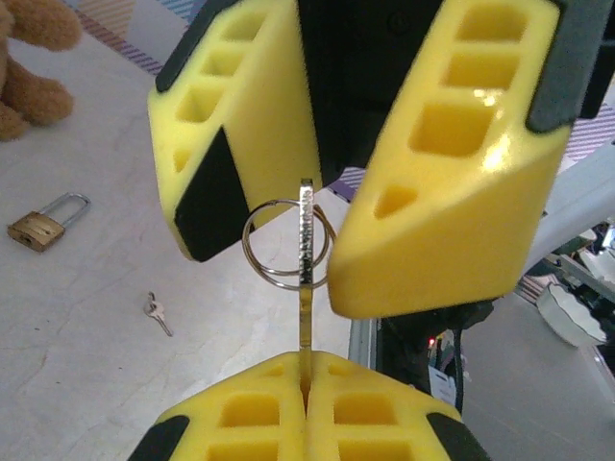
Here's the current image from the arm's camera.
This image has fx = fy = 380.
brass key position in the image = x=306, y=288
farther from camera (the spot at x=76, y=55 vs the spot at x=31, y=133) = spot at x=76, y=55
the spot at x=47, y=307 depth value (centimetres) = 27.4
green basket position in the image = not in view
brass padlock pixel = x=38, y=226
